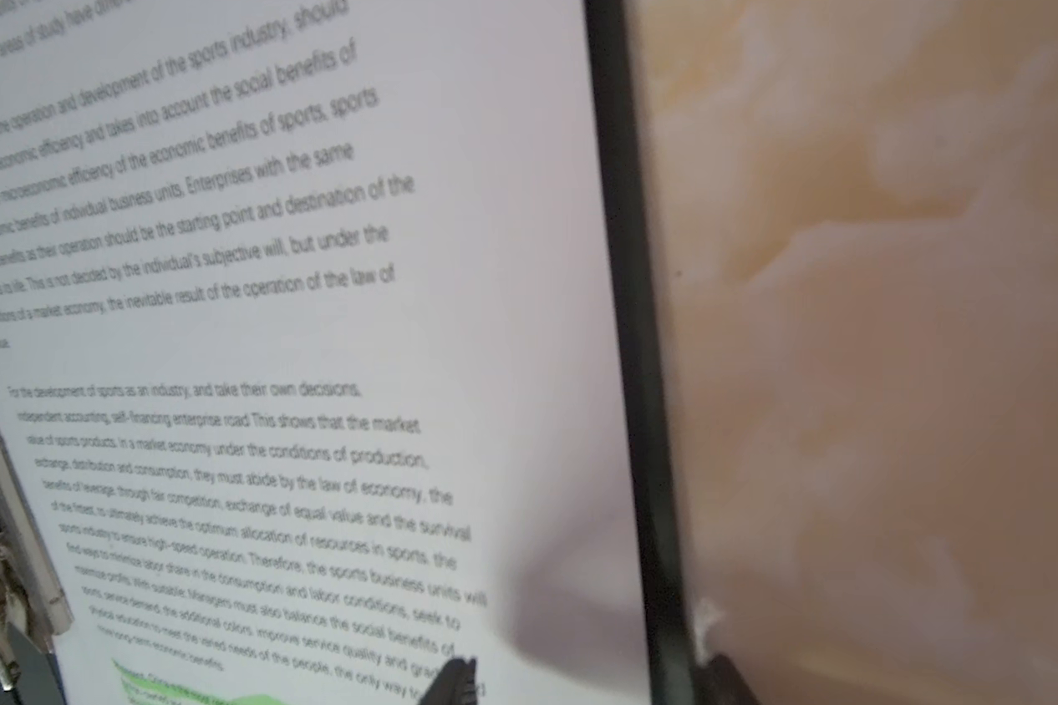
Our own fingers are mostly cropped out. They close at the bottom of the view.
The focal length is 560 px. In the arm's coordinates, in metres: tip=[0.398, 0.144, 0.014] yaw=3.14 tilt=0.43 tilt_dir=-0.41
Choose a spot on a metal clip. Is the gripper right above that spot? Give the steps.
Metal clip: pixel (17, 592)
Spot straight below the gripper: (581, 680)
Gap right in the picture ≈ -0.184 m
Gap up in the picture ≈ -0.034 m, ignoring height (the point only appears above the landing spot because of the viewpoint)
Picture right, in the arm's axes = (cos(yaw), sin(yaw)) = (cos(3.14), sin(3.14)) = (-1.000, 0.002)
Picture up, in the arm's axes = (-sin(yaw), cos(yaw)) = (-0.002, -1.000)
Move = gap right × picture right + gap up × picture up = -0.184 × (-1.000, 0.002) + (-0.034) × (-0.002, -1.000) = (0.184, 0.034) m
New position = tip + move = (0.398, 0.144) + (0.184, 0.034) = (0.582, 0.178) m
Length of the move = √(0.184² + 0.034²) = 0.187 m
Lined up (within 0.02 m)? 0.187 ≥ 0.02, so no
